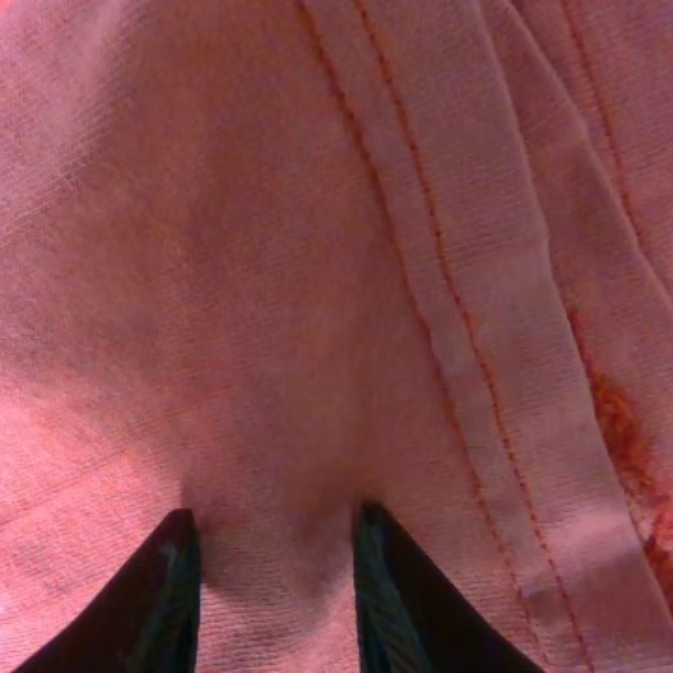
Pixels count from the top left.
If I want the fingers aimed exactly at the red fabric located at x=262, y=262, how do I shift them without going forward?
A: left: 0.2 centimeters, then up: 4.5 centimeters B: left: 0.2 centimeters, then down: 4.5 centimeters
A
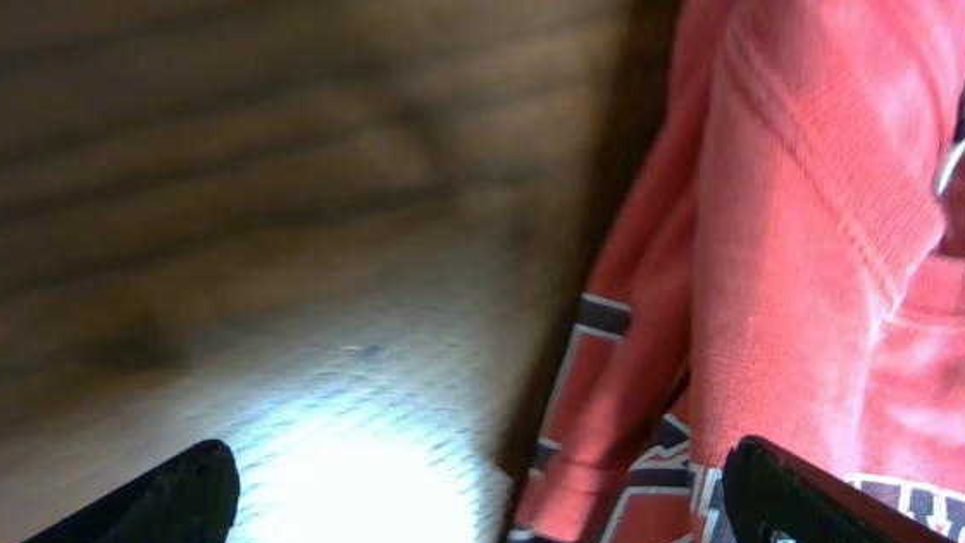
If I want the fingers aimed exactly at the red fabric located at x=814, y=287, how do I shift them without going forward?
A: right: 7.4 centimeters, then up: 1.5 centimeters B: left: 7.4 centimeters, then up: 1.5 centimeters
A
